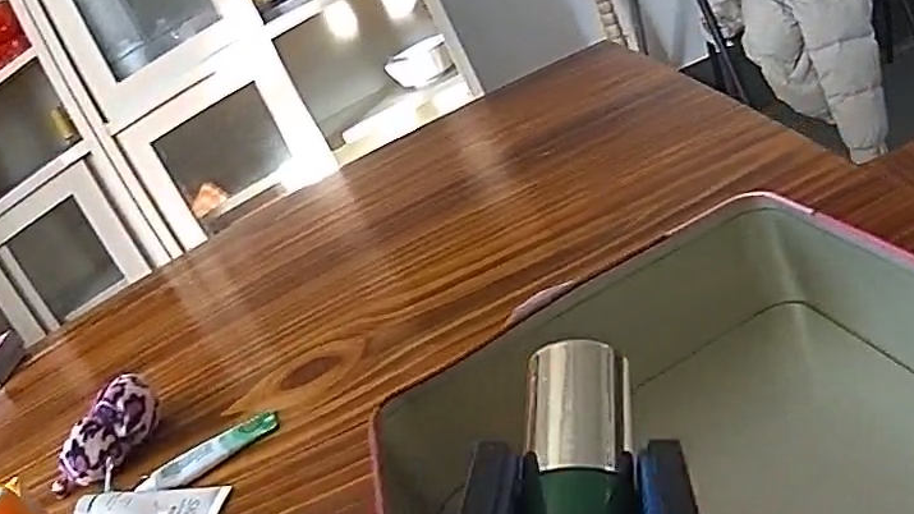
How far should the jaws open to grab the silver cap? 0.6 inches
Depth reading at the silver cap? 5.1 inches
